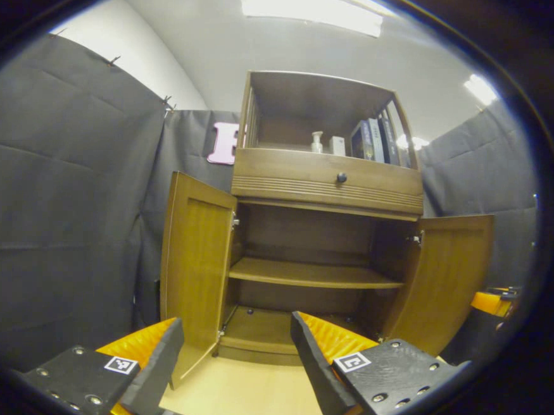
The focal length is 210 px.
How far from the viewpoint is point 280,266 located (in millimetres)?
724

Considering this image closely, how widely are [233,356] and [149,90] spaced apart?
1765mm

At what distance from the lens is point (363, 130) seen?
0.724 meters

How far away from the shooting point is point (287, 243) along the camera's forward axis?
0.886 metres

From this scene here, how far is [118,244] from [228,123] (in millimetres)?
1112

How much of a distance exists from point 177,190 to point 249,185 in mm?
299

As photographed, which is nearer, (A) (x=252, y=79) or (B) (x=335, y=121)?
(A) (x=252, y=79)

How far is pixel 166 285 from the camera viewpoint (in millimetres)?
250

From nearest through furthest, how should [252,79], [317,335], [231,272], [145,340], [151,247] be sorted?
[145,340], [317,335], [231,272], [252,79], [151,247]

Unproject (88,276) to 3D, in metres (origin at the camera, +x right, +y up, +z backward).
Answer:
(-0.813, -0.346, -0.548)

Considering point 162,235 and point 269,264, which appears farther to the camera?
point 162,235

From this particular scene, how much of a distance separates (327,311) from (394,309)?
426mm

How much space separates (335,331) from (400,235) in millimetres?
657

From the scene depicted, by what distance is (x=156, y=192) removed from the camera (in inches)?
40.21

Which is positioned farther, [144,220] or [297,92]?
[144,220]

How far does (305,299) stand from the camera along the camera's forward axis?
0.860 meters

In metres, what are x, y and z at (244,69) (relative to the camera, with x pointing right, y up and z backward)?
(-0.282, 1.933, -1.915)

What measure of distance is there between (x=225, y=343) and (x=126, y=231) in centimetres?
79.3

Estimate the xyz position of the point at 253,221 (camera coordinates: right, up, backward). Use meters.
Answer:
(-0.103, -0.069, -0.888)

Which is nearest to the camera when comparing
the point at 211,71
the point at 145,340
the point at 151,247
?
the point at 145,340

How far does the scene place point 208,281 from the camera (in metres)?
0.408

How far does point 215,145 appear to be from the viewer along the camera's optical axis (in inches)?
48.23

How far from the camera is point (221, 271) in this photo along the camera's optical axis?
487 mm
